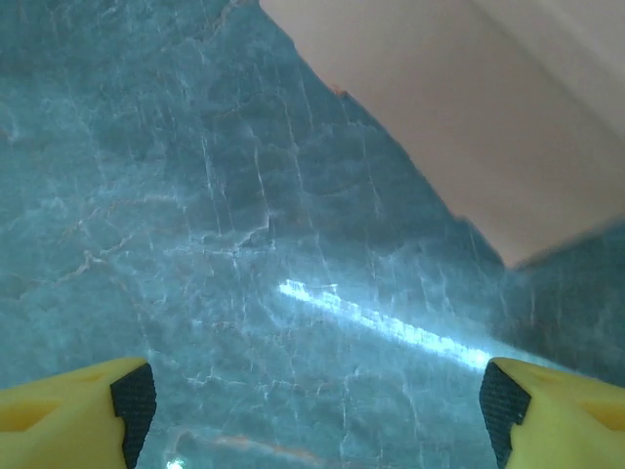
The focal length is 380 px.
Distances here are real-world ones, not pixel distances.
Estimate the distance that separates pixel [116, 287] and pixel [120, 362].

0.101m

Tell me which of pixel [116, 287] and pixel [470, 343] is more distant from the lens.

pixel [116, 287]

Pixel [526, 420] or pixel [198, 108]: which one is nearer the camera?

pixel [526, 420]

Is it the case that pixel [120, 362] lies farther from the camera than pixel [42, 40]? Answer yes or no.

no

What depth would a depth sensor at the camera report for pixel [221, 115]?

0.124m

